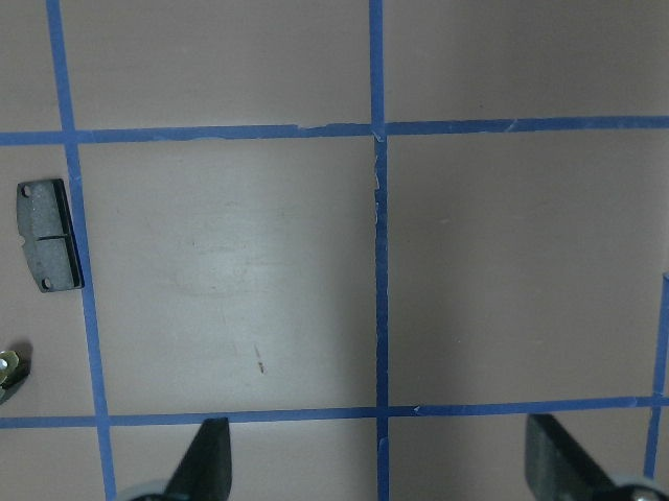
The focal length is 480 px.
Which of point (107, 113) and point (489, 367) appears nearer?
point (107, 113)

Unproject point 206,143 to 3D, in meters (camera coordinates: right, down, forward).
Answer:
(-0.103, -0.086, 0.380)

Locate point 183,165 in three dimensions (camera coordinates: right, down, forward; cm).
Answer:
(-12.1, -6.9, 38.3)

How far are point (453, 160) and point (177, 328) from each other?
266 mm

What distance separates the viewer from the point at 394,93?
37.6 centimetres

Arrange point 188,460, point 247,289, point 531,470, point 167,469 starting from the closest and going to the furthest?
1. point 188,460
2. point 531,470
3. point 247,289
4. point 167,469

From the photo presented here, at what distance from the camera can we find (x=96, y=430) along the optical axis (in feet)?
1.386

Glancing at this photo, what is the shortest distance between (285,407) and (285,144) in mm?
224

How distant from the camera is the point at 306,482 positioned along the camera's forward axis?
17.12 inches

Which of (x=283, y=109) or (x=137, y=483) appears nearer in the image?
(x=283, y=109)

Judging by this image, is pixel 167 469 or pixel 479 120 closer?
pixel 479 120

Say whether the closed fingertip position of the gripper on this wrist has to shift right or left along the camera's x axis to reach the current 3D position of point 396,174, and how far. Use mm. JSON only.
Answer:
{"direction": "right", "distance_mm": 35}

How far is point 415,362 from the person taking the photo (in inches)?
16.39

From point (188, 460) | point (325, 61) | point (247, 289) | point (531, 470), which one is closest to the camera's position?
point (188, 460)

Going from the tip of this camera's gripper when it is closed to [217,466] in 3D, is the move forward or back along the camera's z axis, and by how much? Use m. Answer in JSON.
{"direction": "back", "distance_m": 0.028}

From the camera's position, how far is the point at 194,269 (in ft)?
1.307

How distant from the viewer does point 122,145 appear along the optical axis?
37.9 cm

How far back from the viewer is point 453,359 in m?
0.416

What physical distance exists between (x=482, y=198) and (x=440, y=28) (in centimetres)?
13.5

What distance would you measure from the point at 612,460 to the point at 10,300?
0.540 meters

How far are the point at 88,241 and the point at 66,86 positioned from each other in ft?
0.397

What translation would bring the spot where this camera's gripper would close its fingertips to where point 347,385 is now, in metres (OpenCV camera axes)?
(-0.004, 0.058, 0.259)

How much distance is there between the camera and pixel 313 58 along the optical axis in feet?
1.216

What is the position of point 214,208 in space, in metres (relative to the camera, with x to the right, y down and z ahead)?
(-0.098, -0.036, 0.390)

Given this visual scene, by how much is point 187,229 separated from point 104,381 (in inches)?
6.02

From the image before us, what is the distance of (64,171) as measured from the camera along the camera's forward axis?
0.382 metres

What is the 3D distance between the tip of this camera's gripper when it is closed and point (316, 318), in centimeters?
24.9
